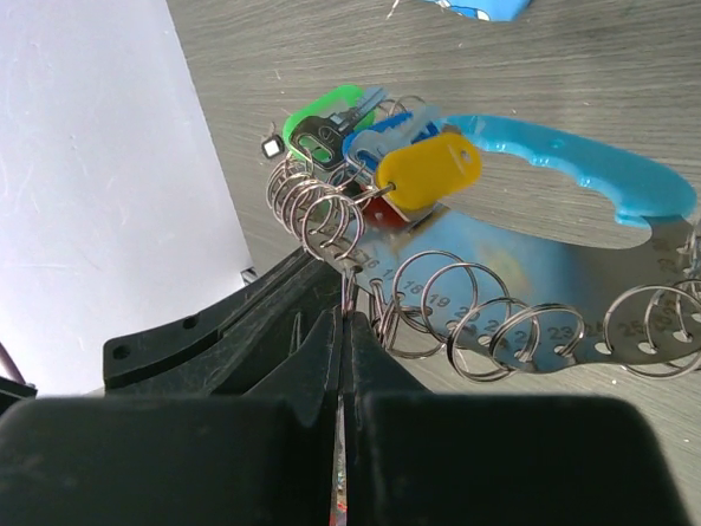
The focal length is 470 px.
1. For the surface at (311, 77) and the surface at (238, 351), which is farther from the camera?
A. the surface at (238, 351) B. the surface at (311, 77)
B
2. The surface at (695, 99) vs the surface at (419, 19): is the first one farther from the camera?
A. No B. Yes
A
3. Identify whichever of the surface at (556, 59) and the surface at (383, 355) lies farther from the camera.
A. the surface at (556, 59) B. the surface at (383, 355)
A
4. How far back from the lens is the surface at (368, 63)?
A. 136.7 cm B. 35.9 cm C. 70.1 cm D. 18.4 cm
B
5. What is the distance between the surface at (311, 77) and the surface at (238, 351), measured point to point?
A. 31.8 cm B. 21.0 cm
A
